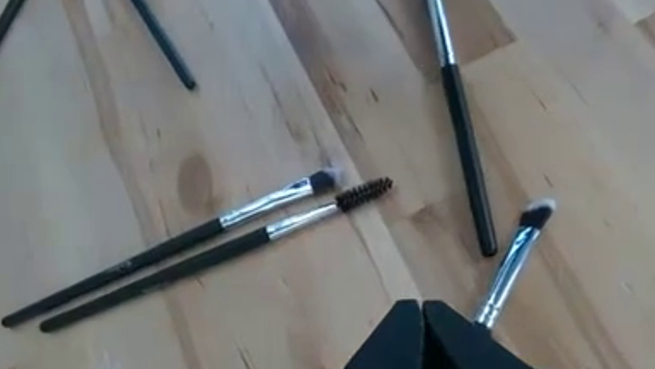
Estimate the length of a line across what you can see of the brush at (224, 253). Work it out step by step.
True span ≈ 15.8 cm
Endpoints: (41, 331), (392, 182)
Span in the image = √((392 − 41)² + (331 − 182)²) = 381 px
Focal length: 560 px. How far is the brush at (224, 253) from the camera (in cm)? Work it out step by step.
Depth = focal length × true span ÷ span in the image = 560 × 15.8 ÷ 381 = 23.2 cm
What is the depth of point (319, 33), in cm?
25.9
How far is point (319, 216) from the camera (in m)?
0.23
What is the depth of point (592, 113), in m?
0.22
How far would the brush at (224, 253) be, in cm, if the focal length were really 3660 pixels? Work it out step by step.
Depth = focal length × true span ÷ span in the image = 3660 × 15.8 ÷ 381 = 151.8 cm
